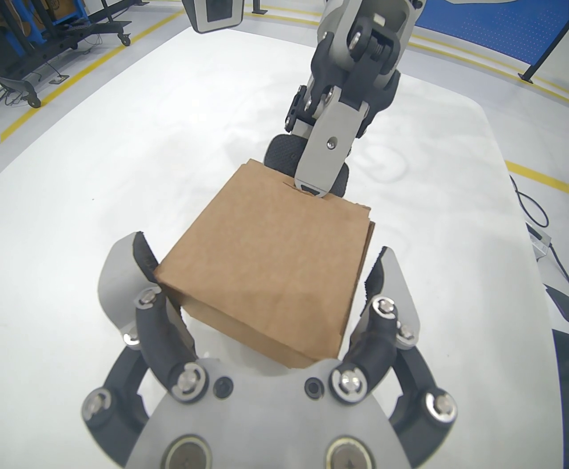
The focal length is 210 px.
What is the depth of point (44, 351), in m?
0.136
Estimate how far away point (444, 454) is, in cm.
12.8
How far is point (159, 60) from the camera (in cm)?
33.0
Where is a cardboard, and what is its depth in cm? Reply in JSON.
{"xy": [267, 266], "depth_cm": 9.7}
